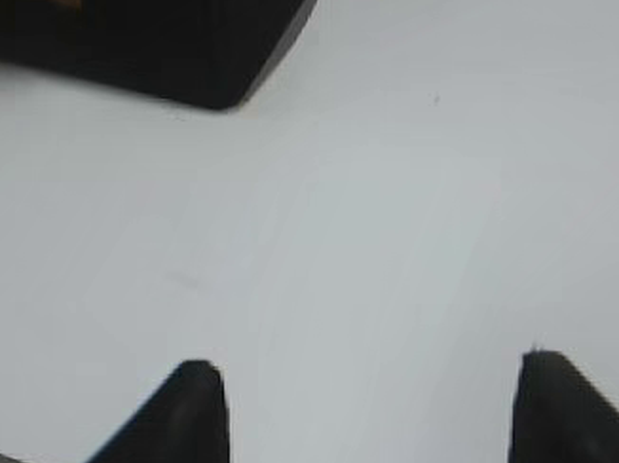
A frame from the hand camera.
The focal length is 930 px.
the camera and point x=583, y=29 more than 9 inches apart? yes
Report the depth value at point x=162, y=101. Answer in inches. 17.5 inches
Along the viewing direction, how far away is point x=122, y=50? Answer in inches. 16.9 inches
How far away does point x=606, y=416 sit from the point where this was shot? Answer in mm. 99 millimeters
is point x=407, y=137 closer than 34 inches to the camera yes
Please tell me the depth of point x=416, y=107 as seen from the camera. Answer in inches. 17.2 inches
